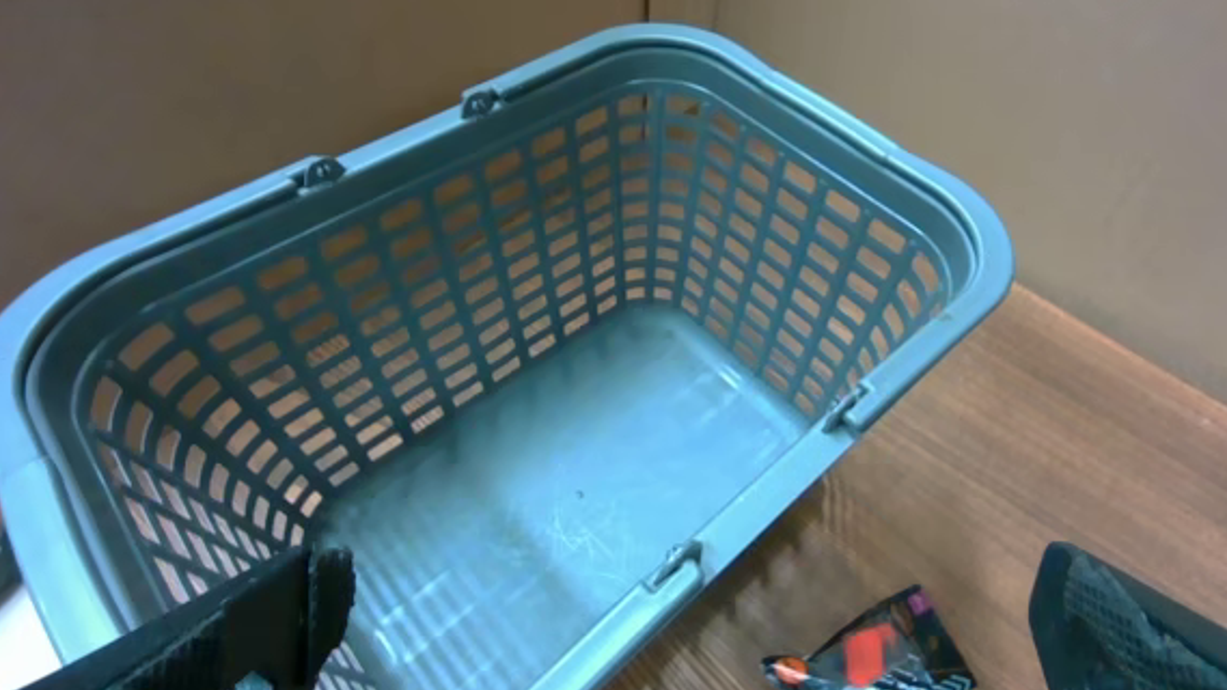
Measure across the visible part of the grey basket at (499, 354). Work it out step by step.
True size ≈ 43.9 cm
Opposite edges: (39, 605), (981, 202)
Size in the image = sqrt((981 - 39)^2 + (605 - 202)^2) = 1025 px
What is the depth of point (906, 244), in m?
0.417
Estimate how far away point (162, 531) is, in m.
0.310
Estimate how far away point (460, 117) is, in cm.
41.4
